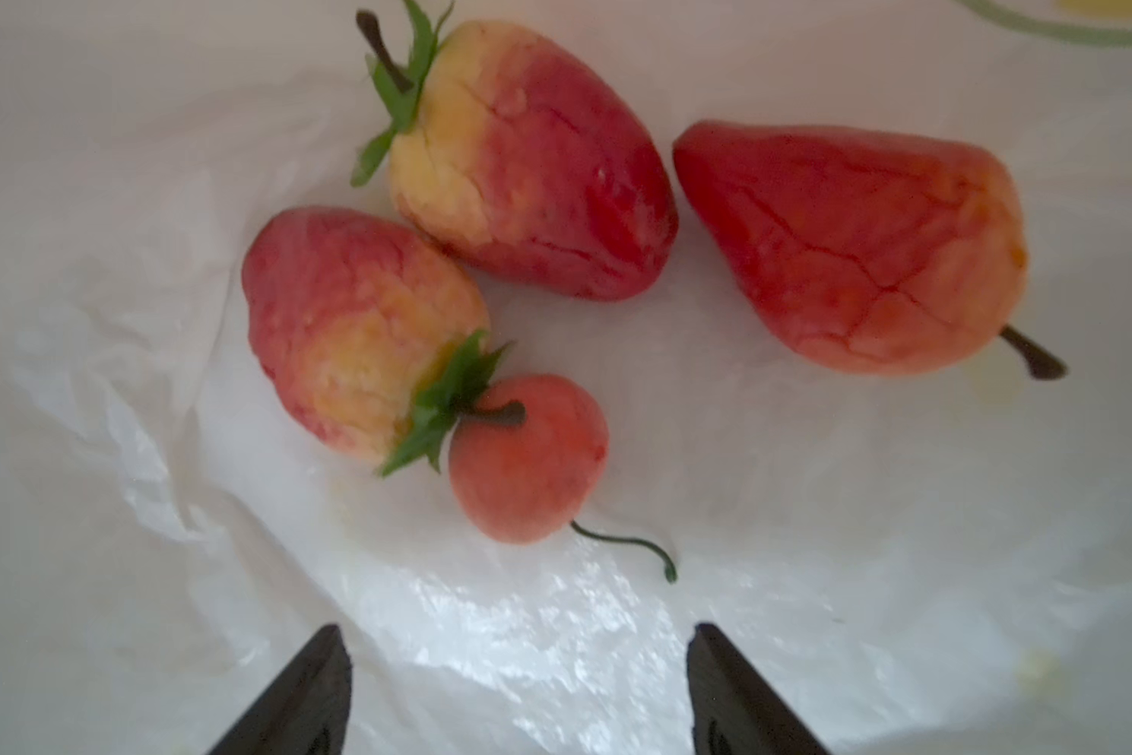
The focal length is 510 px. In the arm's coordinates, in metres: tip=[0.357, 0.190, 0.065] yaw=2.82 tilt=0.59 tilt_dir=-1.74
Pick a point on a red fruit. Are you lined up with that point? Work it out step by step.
Red fruit: at (863, 226)
Spot straight below the gripper: (528, 571)
Error right in the picture ~ 0.070 m
Error up in the picture ~ 0.076 m
Picture right, in the arm's axes = (cos(yaw), sin(yaw)) = (cos(2.82), sin(2.82)) = (-0.949, 0.316)
Picture up, in the arm's axes = (-sin(yaw), cos(yaw)) = (-0.316, -0.949)
Move = error right * picture right + error up * picture up = 0.070 * (-0.949, 0.316) + 0.076 * (-0.316, -0.949) = (-0.090, -0.050) m
Target = tip + move = (0.357, 0.190) + (-0.090, -0.050) = (0.267, 0.140) m
Length of the move = sqrt((-0.090)**2 + (-0.050)**2) = 0.103 m
Lined up (within 0.02 m)? 0.103 >= 0.02, so no
